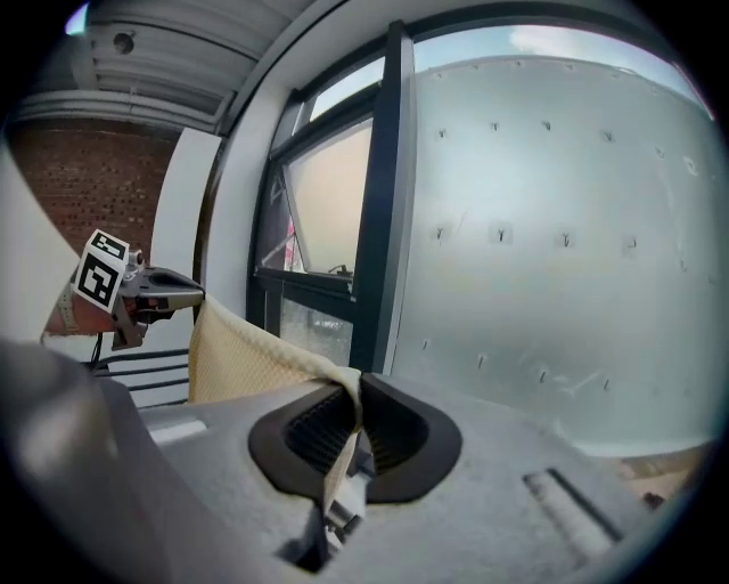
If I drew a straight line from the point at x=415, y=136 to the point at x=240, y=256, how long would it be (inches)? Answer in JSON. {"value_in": 40.9}
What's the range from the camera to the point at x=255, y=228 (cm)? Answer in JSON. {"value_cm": 92.4}
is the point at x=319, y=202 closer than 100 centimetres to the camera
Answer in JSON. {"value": true}
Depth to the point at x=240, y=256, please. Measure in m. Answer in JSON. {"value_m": 0.897}
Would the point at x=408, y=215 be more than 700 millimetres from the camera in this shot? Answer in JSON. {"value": false}
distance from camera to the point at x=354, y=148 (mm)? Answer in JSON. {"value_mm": 629}
